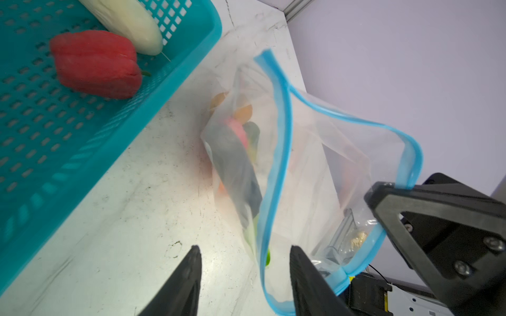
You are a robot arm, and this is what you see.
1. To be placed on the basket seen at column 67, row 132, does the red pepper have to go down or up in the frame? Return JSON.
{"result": "down"}
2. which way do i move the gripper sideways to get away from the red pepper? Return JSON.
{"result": "right"}
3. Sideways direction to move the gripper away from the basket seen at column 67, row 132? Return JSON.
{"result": "right"}
